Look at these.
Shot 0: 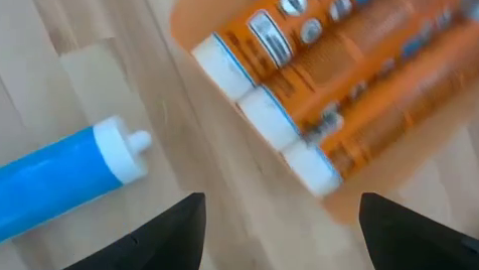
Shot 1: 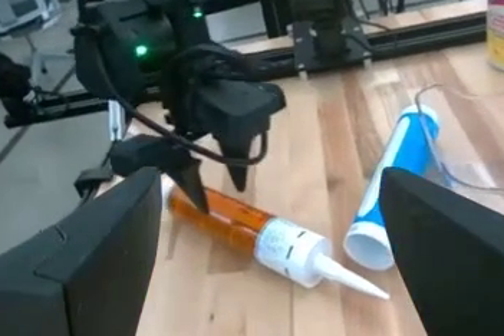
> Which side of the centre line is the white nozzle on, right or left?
right
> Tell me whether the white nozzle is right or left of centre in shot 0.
left
